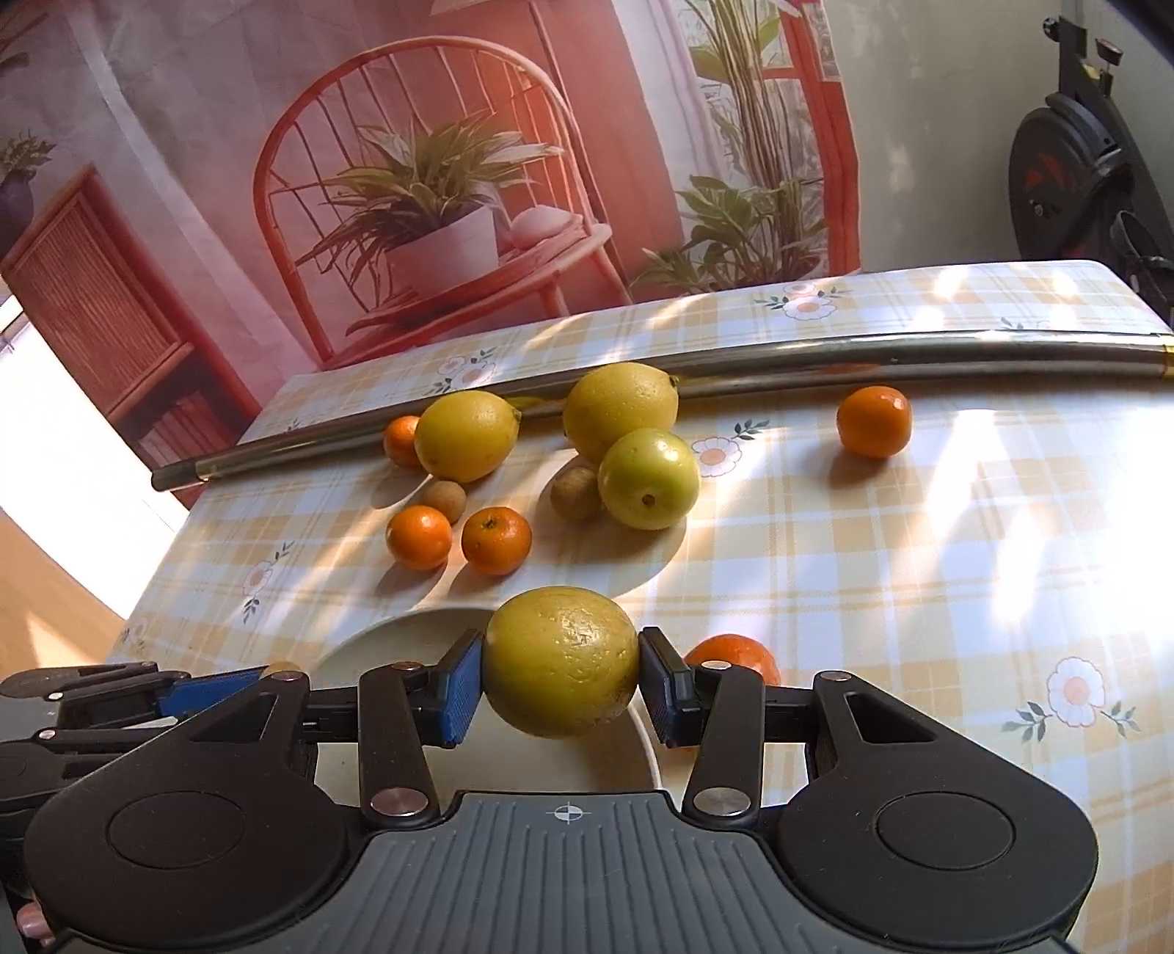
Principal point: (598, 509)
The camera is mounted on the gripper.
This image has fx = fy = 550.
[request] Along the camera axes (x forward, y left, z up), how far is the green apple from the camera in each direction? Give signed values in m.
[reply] (0.238, -0.038, 0.015)
